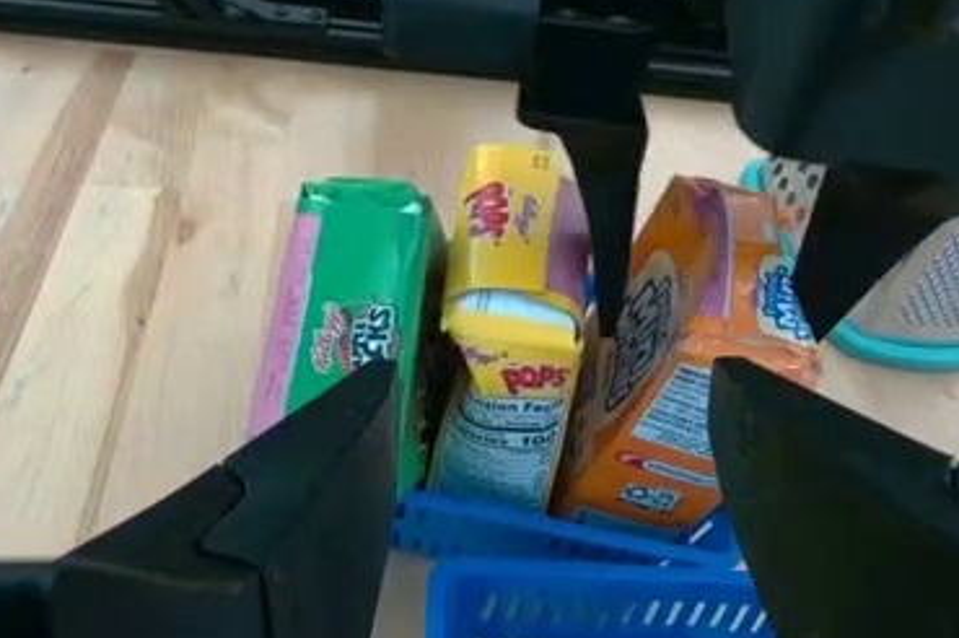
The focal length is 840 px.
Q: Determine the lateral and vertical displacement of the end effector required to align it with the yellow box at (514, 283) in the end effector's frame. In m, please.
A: right 0.001 m and down 0.030 m
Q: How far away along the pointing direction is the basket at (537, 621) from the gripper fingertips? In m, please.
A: 0.097 m
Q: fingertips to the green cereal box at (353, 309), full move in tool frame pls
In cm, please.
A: left 3.8 cm, down 2.7 cm and forward 8.4 cm
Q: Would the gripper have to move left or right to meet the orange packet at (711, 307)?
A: right
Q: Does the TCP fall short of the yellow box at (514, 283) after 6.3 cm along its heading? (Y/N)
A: Y
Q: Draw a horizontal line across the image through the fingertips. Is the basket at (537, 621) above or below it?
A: below
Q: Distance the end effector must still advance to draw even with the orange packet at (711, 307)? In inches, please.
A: 3.9 in
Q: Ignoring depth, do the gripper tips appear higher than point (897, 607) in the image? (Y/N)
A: Y
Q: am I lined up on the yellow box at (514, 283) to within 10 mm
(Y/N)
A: N
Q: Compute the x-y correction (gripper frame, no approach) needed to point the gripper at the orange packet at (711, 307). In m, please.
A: right 0.051 m and down 0.033 m
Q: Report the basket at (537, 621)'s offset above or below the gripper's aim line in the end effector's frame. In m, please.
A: down 0.135 m
